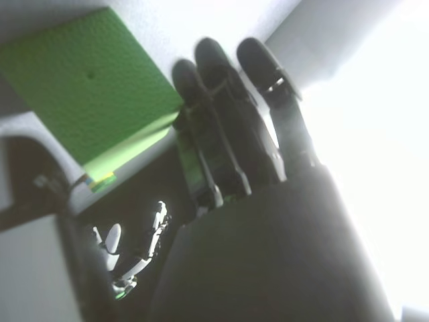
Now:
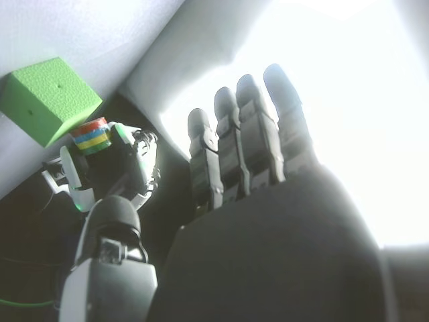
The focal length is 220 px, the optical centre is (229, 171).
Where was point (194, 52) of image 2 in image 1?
[288, 70]
